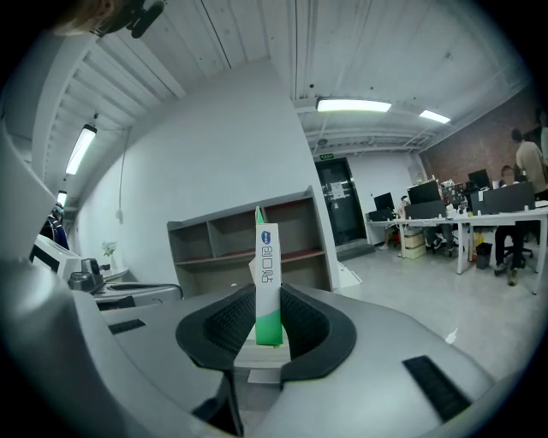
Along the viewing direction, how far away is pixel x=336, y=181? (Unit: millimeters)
3079 millimeters

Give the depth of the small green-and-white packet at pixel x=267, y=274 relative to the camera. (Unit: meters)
0.105 meters

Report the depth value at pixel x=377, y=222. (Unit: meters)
2.465 meters

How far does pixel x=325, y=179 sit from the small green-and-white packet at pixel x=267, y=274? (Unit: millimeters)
3464 millimeters

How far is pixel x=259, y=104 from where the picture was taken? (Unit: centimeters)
77.0 centimeters

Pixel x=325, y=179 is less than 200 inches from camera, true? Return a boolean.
True

